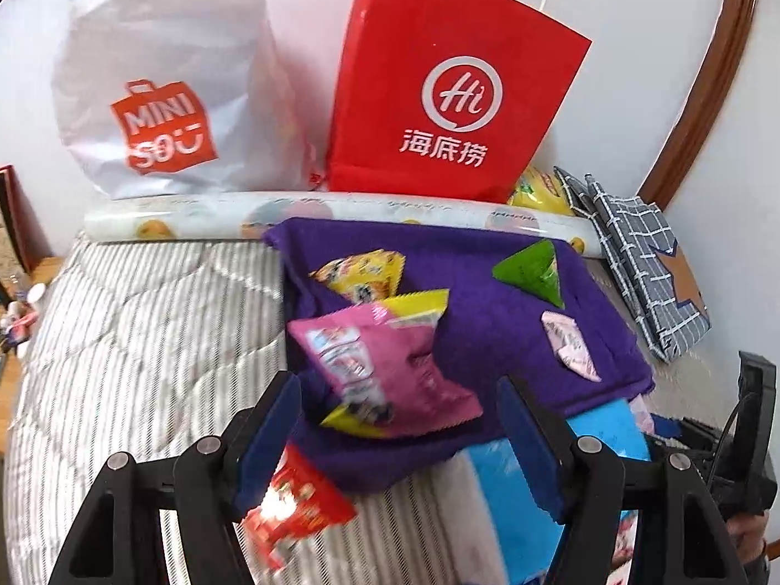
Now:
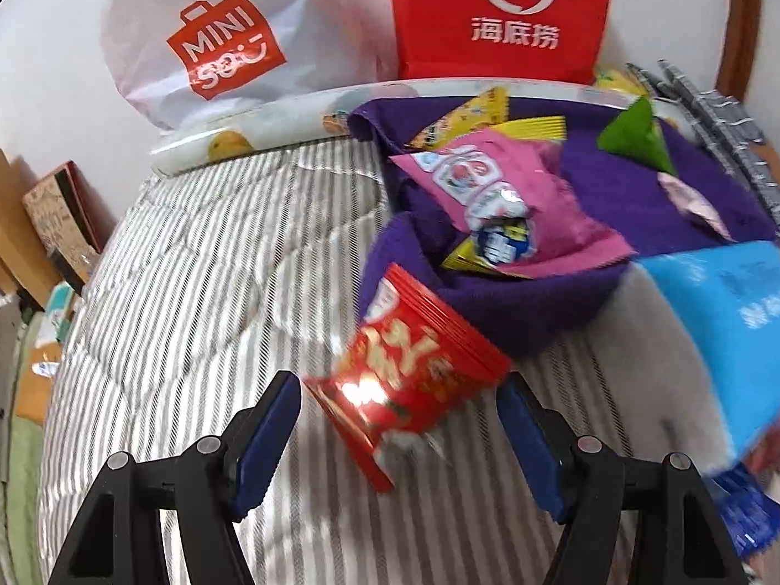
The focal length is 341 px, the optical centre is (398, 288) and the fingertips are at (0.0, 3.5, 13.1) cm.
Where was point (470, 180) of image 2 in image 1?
[348, 370]
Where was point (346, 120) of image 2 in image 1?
[262, 233]
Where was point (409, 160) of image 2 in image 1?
[303, 338]
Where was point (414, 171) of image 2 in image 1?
[305, 348]
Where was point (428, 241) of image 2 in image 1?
[312, 393]
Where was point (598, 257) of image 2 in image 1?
[448, 421]
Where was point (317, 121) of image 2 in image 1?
[236, 226]
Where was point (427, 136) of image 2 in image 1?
[329, 273]
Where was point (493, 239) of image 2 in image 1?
[360, 410]
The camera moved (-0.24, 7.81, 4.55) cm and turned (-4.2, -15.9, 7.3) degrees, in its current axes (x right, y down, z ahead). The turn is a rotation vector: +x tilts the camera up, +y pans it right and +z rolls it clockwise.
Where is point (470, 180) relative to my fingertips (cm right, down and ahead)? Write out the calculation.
In image 1: (348, 370)
Lens distortion: small
Without the rotation = (348, 370) rotated by (4.2, 15.9, -7.3) degrees = (452, 344)
Parallax in y = 344 - 180 = 164 px
Pixels from centre = 344 - 288 = 56 px
Depth = (focal length × move down - pixels from centre × move ahead) / parallax = (341 × 7.81 - 56 × 4.55) / 164 = (2663.21 - 254.8) / 164 = 2408.41 / 164 = 14.7 cm
Right of the camera ≈ 3.3 cm
Down from the camera ≈ -4.9 cm
Offset = (right, down, depth) - fingertips = (3.3, -4.9, 14.7) - (0.0, 3.5, 13.1) = (3.3, -8.4, 1.6) cm
Is that point where the fingertips would close? no
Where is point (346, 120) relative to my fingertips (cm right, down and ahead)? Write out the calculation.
In image 1: (262, 233)
Lens distortion: too large to triangulate
Depth by eye ≈ 24.2 cm
Right of the camera ≈ -4.1 cm
Down from the camera ≈ -13.2 cm
Offset = (right, down, depth) - fingertips = (-4.1, -13.2, 24.2) - (0.0, 3.5, 13.1) = (-4.1, -16.7, 11.1) cm
Is that point where the fingertips would close? no
